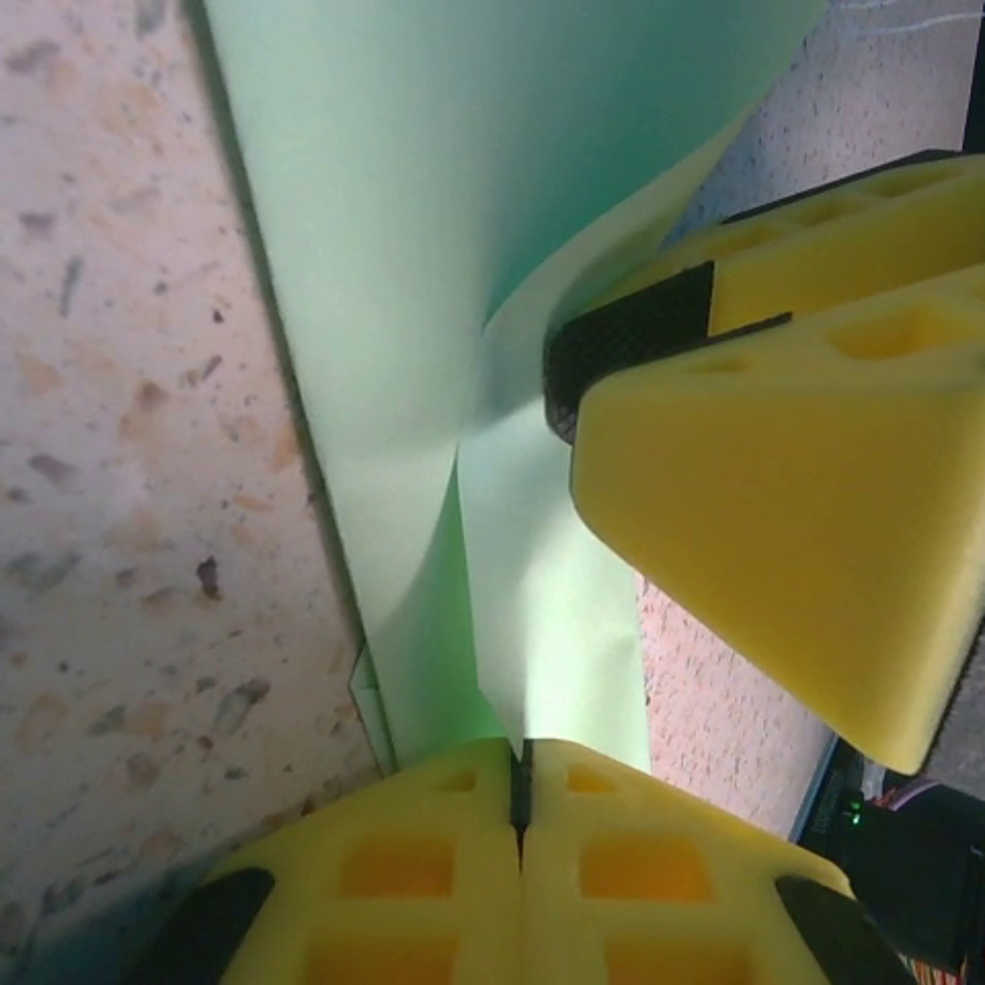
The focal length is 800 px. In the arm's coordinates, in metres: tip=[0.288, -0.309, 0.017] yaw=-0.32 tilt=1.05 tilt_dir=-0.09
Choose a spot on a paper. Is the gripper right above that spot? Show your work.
Paper: at (436, 142)
Where the gripper would land: (461, 762)
Offset right in the picture ≈ -0.005 m
Offset up in the picture ≈ 0.070 m
Picture right, in the arm's axes = (cos(yaw), sin(yaw)) = (cos(-0.32), sin(-0.32)) = (0.949, -0.315)
Picture up, in the arm's axes = (-sin(yaw), cos(yaw)) = (0.315, 0.949)
Move = offset right × picture right + offset up × picture up = -0.005 × (0.949, -0.315) + 0.070 × (0.315, 0.949) = (0.017, 0.068) m
New position = tip + move = (0.288, -0.309) + (0.017, 0.068) = (0.305, -0.241) m
Length of the move = √(0.017² + 0.068²) = 0.070 m
Lined up (within 0.02 m)? 0.070 ≥ 0.02, so no
